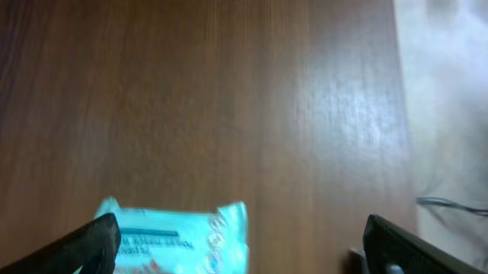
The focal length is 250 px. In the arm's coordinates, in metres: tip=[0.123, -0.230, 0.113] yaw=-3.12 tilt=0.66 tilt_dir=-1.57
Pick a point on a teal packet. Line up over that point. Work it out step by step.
Teal packet: at (175, 242)
Where the gripper would land: (240, 210)
Offset right in the image: about -0.044 m
Offset up in the image: about -0.020 m
Image right, in the arm's axes = (cos(yaw), sin(yaw)) = (cos(-3.12), sin(-3.12)) = (-1.000, -0.022)
Image up, in the arm's axes = (-sin(yaw), cos(yaw)) = (0.022, -1.000)
Move = offset right * image right + offset up * image up = -0.044 * (-1.000, -0.022) + (-0.020) * (0.022, -1.000) = (0.044, 0.021) m
Target = tip + move = (0.123, -0.230) + (0.044, 0.021) = (0.167, -0.209) m
Length of the move = sqrt(0.044^2 + 0.021^2) = 0.049 m
Already lined up (within 0.02 m)? 0.049 >= 0.02, so no
